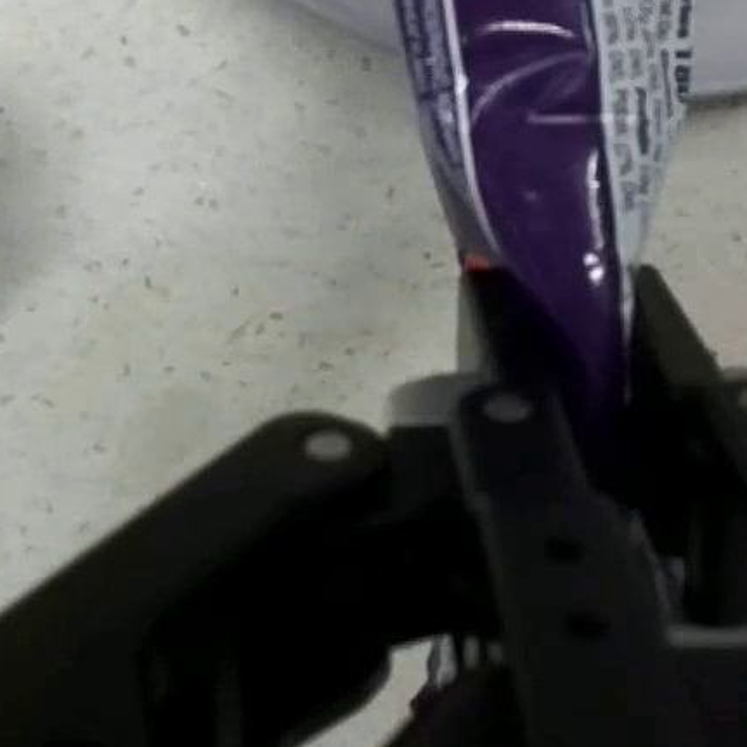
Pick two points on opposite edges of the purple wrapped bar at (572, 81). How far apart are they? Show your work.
Real size ≈ 3.3 cm
Edges: (422, 124), (690, 48)
Size in the image = √((690 − 422)² + (124 − 48)²) = 279 px
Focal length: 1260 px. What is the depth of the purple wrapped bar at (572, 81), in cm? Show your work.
Depth = focal length × real size ÷ size in the image = 1260 × 3.3 ÷ 279 = 14.9 cm
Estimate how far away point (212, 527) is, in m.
0.11
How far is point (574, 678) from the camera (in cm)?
8.2
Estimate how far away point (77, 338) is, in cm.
29.2
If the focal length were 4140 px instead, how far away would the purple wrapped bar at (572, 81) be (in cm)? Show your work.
Depth = focal length × real size ÷ size in the image = 4140 × 3.3 ÷ 279 = 49.0 cm
